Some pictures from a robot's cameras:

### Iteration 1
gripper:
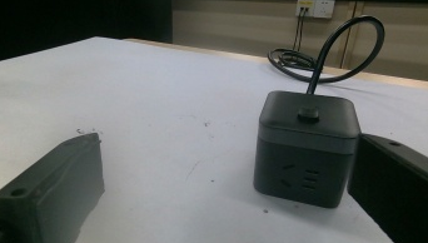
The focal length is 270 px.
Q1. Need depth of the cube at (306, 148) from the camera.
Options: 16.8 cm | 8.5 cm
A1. 16.8 cm


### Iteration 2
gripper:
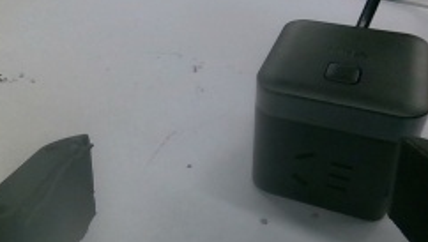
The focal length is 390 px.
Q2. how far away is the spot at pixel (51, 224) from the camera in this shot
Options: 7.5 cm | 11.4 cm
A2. 7.5 cm

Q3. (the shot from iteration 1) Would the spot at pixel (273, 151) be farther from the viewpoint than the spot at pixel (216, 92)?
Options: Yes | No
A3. No

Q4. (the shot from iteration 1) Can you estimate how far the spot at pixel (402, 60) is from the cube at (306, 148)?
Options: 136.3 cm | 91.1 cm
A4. 136.3 cm

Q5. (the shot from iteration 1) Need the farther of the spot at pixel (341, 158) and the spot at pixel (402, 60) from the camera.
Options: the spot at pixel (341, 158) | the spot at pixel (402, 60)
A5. the spot at pixel (402, 60)

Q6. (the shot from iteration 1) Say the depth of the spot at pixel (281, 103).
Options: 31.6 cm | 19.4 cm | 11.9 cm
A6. 19.4 cm

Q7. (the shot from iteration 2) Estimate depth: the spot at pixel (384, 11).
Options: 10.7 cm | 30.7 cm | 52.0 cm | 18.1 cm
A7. 30.7 cm

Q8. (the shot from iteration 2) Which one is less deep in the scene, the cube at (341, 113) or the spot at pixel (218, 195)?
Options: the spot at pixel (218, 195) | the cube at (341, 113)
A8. the cube at (341, 113)

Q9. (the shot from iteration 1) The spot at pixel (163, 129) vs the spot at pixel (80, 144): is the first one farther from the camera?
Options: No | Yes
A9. Yes

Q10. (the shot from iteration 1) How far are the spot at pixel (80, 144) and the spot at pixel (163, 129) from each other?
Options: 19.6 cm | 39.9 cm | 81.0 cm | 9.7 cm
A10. 19.6 cm

